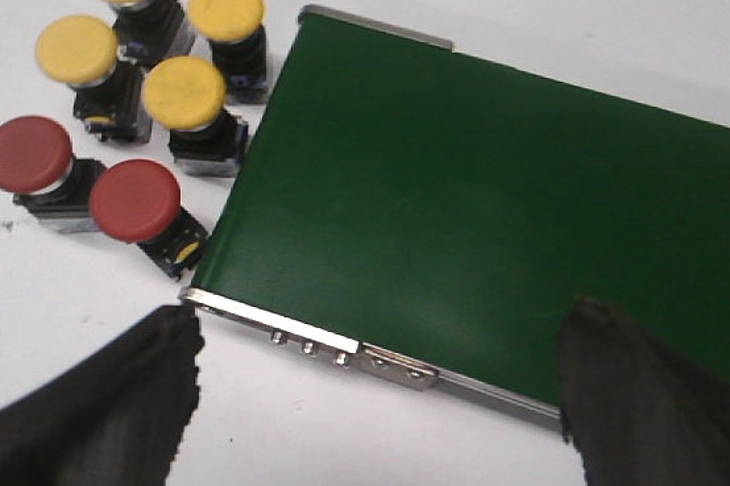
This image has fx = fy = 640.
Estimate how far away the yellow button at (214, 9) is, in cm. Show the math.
Real span ≈ 3.7 cm
Edges: (187, 9), (264, 9)
Span in pixels = 264 - 187 = 77 px
Distance from the camera = focal length * real span / span in pixels = 640 * 3.7 / 77 = 30.8 cm
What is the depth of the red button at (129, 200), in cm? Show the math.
Real span ≈ 3.8 cm
Edges: (90, 200), (179, 200)
Span in pixels = 179 - 90 = 89 px
Distance from the camera = focal length * real span / span in pixels = 640 * 3.8 / 89 = 27.3 cm
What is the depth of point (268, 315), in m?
0.268
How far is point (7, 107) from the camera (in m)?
0.380
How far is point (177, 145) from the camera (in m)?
0.334
